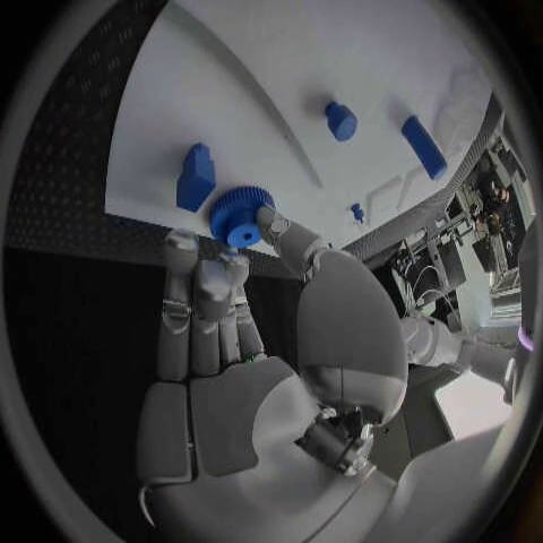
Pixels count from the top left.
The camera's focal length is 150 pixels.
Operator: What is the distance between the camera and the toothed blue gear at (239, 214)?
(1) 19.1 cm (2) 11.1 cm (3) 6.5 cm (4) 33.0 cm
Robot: 2
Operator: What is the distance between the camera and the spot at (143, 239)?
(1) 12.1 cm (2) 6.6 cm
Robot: 1
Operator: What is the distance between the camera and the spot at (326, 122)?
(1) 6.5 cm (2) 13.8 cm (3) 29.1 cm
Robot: 1
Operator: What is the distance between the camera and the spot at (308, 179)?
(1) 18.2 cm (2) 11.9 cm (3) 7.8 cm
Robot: 2
